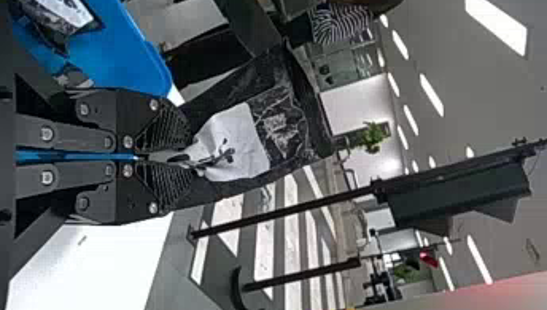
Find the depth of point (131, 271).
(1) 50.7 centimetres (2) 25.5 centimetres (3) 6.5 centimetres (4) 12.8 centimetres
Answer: 1
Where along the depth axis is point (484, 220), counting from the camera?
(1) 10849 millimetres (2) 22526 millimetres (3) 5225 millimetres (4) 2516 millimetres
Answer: 3
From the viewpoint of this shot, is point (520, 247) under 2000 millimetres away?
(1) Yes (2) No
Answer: 2
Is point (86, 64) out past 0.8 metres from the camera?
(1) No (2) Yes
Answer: 1
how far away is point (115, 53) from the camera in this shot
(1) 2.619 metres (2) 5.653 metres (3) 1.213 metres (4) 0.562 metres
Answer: 4
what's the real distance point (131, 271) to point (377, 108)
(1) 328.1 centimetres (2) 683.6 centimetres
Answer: 2
